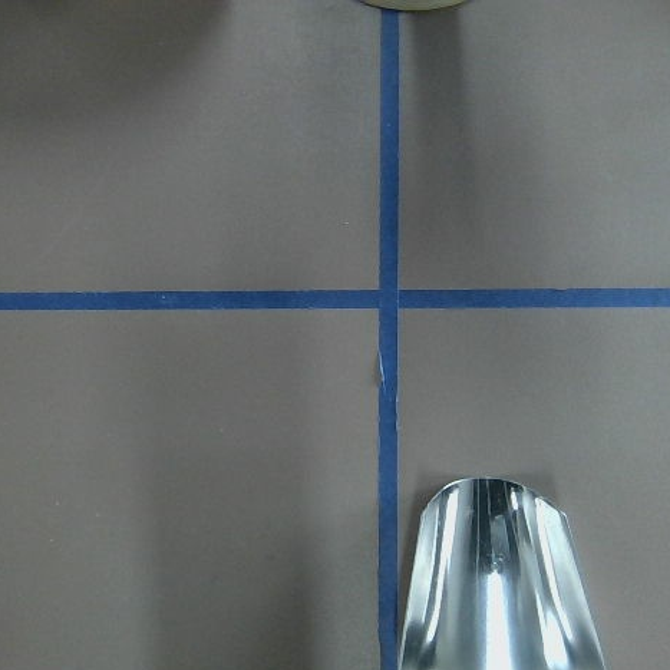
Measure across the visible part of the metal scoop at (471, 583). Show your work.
Actual size ≈ 8.2 cm
Endpoints: (412, 583), (580, 583)
Size in pixels = 580 − 412 = 168 px
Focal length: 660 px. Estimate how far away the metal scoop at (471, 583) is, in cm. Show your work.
Depth = focal length × actual size ÷ size in pixels = 660 × 8.2 ÷ 168 = 32.2 cm
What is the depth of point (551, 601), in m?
0.322
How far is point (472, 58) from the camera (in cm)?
35.7
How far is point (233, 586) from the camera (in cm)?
35.7
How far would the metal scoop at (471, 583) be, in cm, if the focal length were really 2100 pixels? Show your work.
Depth = focal length × actual size ÷ size in pixels = 2100 × 8.2 ÷ 168 = 102.5 cm
